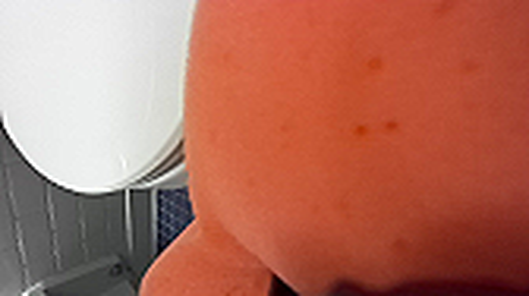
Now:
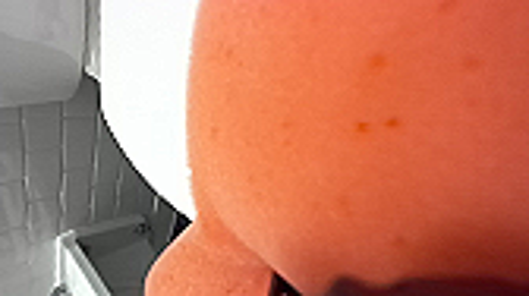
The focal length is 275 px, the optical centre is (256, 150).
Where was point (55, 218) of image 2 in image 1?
[19, 271]
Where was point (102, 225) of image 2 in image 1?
[72, 272]
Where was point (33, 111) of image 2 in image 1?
out of view
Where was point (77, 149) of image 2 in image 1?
[27, 194]
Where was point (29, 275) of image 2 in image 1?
out of view
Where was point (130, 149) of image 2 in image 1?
[27, 149]
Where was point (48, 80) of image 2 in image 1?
out of view
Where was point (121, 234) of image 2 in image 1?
[95, 279]
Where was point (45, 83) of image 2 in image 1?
out of view
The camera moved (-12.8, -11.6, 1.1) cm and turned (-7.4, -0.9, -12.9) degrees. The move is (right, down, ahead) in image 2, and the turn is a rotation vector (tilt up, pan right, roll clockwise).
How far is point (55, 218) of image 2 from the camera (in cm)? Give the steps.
Same point in image 1: (19, 271)
Lens distortion: small
Without the rotation = (19, 271) rotated by (7.4, 0.9, 12.9) degrees = (18, 178)
Parallax in y = 178 - 218 = -40 px
Pixels from centre = 178 - 150 = 28 px
Depth = (focal length * move down - pixels from centre * move ahead) / parallax = (275 * (-11.6) - 28 * 1.1) / (-40) = (-3190 - 30.8) / (-40) = -3220.8 / (-40) = 80.5 cm
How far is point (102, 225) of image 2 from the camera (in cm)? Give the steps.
Same point in image 1: (72, 272)
Lens distortion: small
Without the rotation = (72, 272) rotated by (7.4, 0.9, 12.9) degrees = (67, 190)
Parallax in x = 67 - 102 = -35 px
Pixels from centre = 67 - 256 = -189 px
Depth = (focal length * move right - pixels from centre * move ahead) / parallax = (275 * (-12.8) - (-189) * 1.1) / (-35) = (-3520 - (-207.9)) / (-35) = -3312.1 / (-35) = 94.6 cm
